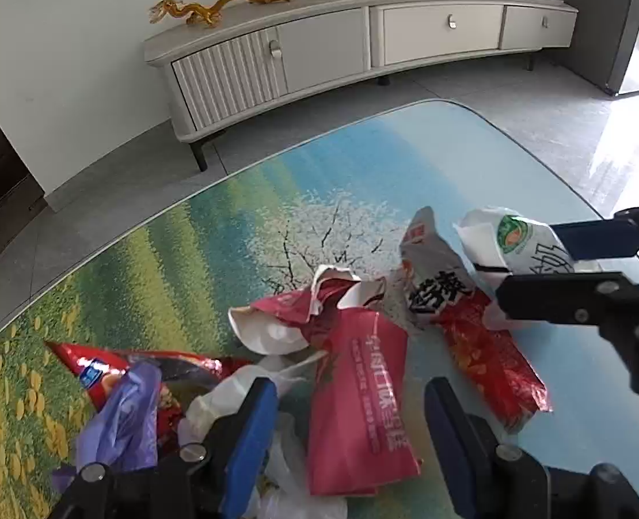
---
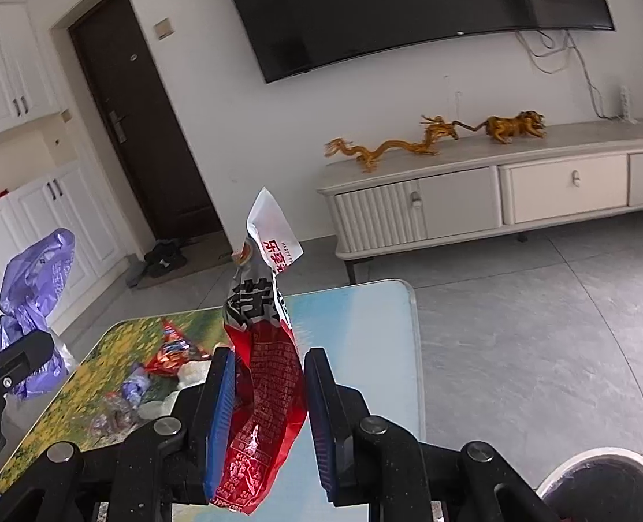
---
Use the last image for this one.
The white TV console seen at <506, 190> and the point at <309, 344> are 101.0 cm apart.
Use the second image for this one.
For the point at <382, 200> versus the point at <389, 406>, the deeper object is the point at <382, 200>.
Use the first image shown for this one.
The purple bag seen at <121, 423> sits 10.9 cm from the camera.
